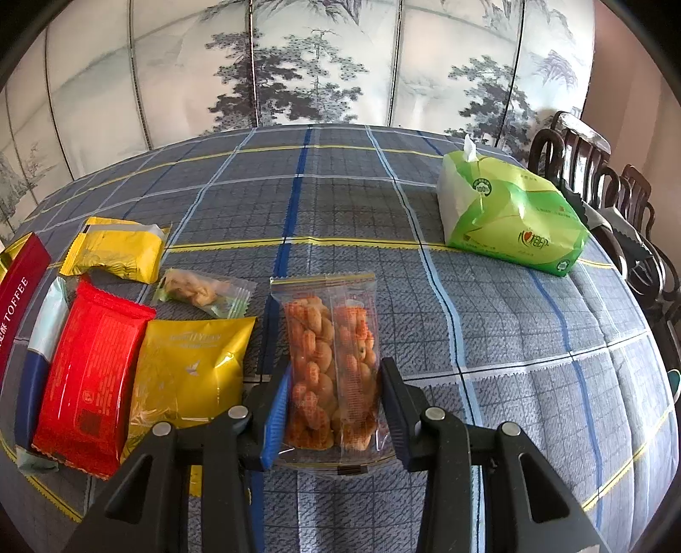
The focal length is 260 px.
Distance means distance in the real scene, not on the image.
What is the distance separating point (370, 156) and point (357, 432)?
12.61 inches

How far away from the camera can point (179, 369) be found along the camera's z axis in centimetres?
10.5

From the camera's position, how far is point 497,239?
16.7 centimetres

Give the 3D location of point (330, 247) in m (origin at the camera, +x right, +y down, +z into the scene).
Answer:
(-0.004, -0.033, 0.186)

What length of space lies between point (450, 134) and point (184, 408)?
1.166m

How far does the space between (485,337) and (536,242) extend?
0.314 ft

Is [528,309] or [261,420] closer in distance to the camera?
[261,420]

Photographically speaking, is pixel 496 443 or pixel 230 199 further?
pixel 230 199

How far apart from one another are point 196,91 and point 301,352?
1017mm

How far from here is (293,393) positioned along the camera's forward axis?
0.334 ft

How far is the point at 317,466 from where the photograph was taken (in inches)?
3.76

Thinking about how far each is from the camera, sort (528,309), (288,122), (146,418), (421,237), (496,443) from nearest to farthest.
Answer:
1. (496,443)
2. (146,418)
3. (528,309)
4. (421,237)
5. (288,122)

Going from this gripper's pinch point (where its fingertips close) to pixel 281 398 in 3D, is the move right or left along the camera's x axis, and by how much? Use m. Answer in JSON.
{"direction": "left", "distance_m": 0.021}

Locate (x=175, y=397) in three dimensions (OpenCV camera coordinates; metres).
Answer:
(-0.072, 0.046, 0.095)

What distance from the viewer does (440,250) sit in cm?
19.0

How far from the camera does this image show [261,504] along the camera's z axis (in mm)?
82

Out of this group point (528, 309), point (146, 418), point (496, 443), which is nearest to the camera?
point (496, 443)

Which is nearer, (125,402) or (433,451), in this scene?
(433,451)

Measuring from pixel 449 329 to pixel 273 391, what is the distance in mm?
105

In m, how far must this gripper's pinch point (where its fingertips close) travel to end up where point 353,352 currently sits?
0.022

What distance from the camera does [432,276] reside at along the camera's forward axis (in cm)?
17.1

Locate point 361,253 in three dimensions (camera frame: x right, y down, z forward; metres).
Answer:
(0.018, -0.029, 0.184)

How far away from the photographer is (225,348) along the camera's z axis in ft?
0.380

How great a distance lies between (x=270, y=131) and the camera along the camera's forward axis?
387 mm

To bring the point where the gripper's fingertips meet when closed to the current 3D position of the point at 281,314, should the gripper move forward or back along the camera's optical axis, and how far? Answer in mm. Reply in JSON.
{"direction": "forward", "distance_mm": 19}

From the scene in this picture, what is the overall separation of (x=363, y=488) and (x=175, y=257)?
0.200m

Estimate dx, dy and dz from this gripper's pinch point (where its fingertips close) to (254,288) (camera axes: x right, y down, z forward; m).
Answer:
(-0.052, -0.040, 0.031)
